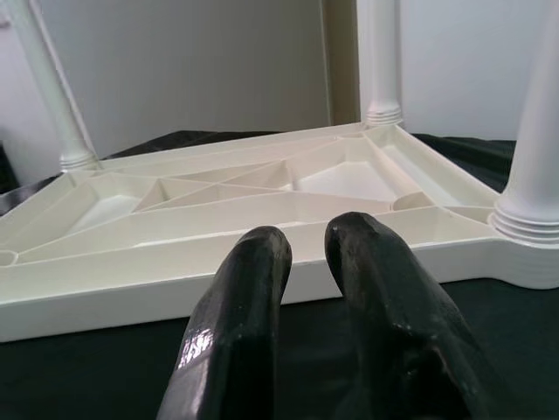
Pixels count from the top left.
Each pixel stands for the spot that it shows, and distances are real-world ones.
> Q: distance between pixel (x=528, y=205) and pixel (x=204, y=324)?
193 millimetres
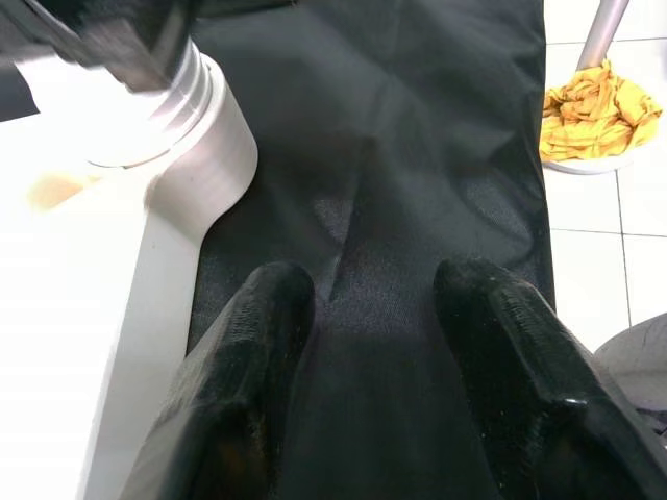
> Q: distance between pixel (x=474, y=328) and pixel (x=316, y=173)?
84 millimetres
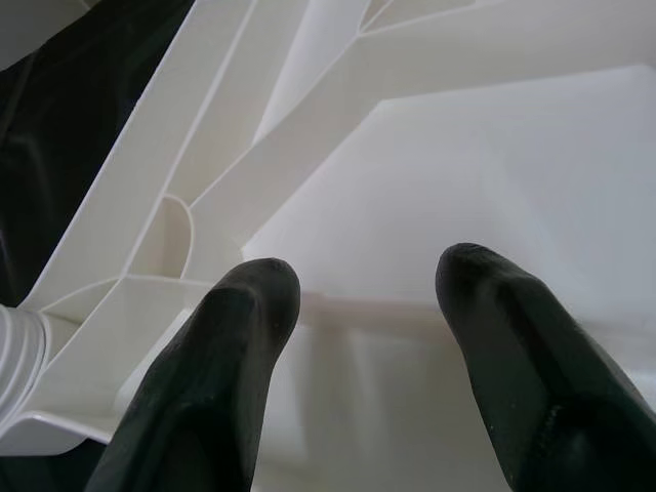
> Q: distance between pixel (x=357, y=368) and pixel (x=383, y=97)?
114 millimetres
